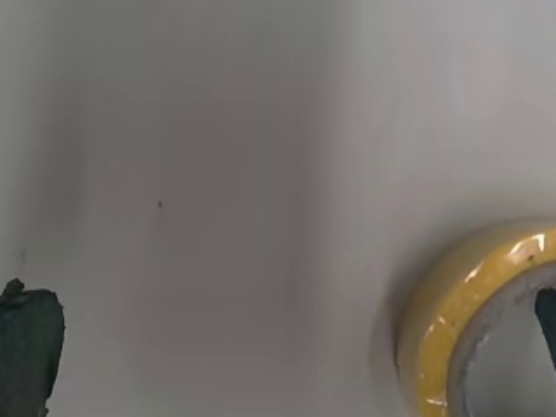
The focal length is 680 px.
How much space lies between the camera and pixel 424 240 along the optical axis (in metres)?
0.112

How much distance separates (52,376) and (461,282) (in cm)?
6.0

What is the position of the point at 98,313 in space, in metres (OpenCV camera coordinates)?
(-0.030, 0.017, 0.110)

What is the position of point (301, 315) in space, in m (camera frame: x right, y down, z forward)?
(0.003, 0.017, 0.111)

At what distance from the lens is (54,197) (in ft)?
0.360

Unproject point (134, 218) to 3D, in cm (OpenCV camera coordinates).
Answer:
(-2.4, 0.1, 11.0)

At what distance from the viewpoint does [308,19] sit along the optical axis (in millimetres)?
109

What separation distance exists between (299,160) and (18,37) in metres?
0.049

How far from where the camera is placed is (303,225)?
0.364 feet

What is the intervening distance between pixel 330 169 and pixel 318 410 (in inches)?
1.57

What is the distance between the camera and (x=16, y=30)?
108 mm

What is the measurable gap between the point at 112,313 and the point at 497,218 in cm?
6.5

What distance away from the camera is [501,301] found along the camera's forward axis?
0.101 metres

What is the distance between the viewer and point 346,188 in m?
0.111

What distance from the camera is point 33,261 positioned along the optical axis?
0.361 ft

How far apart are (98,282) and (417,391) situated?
0.174 ft

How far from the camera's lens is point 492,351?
0.112 metres
